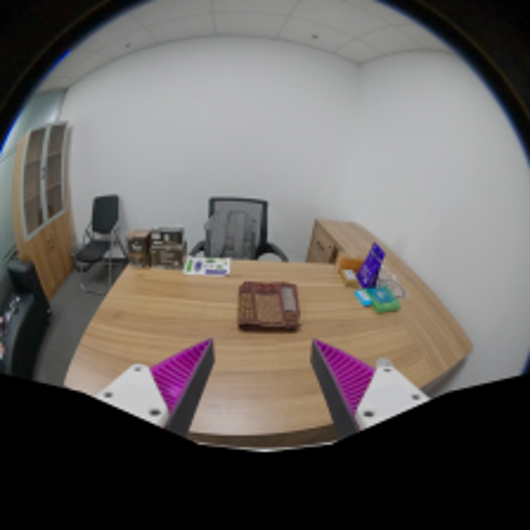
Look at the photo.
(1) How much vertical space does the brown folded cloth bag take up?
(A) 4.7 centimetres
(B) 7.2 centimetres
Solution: A
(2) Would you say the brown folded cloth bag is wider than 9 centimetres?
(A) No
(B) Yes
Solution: B
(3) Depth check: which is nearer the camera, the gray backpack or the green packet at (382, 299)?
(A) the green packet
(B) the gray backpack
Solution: A
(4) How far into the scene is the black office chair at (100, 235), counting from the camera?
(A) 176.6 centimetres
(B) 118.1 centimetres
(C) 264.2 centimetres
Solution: A
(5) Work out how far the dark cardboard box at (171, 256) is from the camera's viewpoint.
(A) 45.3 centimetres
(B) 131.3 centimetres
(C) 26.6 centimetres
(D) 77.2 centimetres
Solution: D
